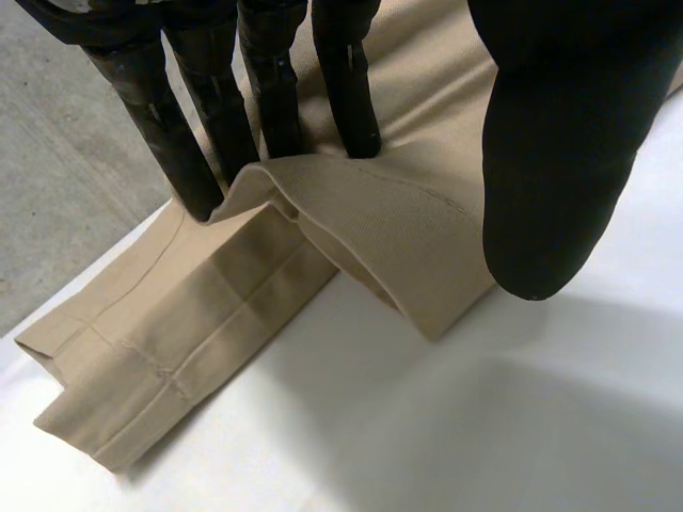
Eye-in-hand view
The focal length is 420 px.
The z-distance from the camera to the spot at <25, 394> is 28.1 centimetres.
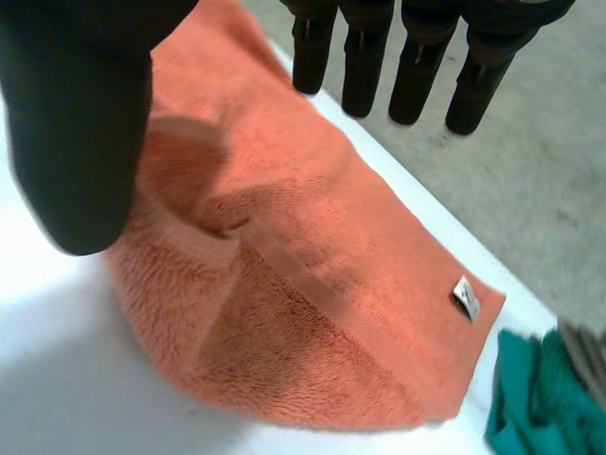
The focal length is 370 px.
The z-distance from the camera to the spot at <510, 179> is 55.2 centimetres.
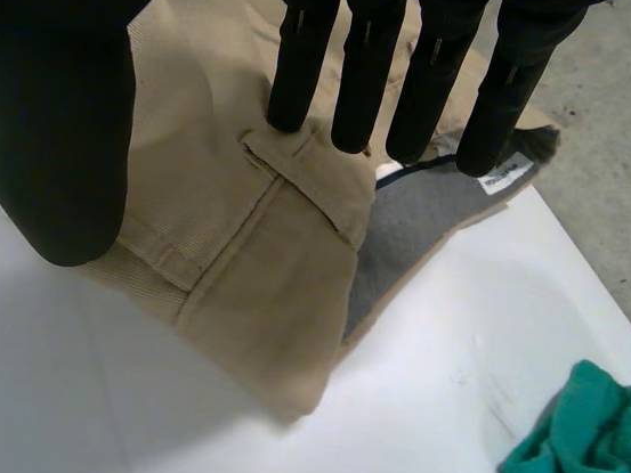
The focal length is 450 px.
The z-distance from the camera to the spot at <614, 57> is 48.9 centimetres.
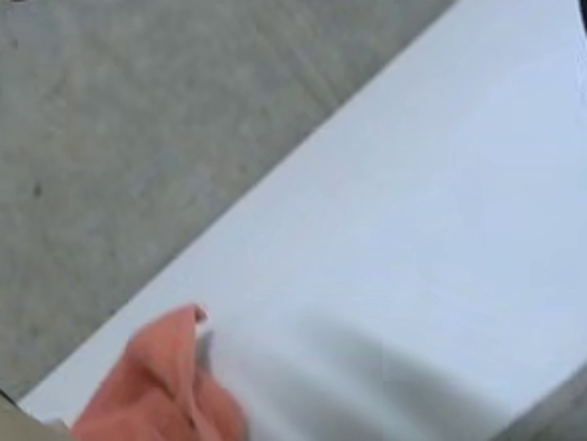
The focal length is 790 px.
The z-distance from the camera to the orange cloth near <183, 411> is 30.3 centimetres.
